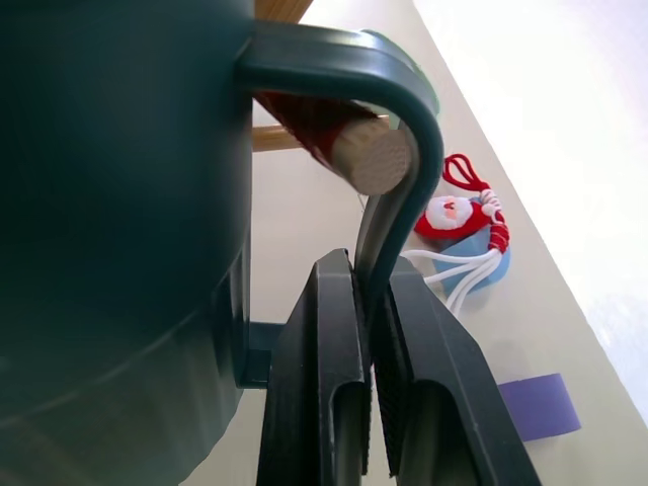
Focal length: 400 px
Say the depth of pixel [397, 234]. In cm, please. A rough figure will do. about 7 cm
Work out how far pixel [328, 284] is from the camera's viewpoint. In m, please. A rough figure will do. about 0.07 m
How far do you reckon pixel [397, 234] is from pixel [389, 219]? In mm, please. about 3 mm
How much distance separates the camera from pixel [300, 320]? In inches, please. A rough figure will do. about 3 in
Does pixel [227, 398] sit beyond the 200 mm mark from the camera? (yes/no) no
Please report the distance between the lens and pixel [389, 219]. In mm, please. about 65 mm
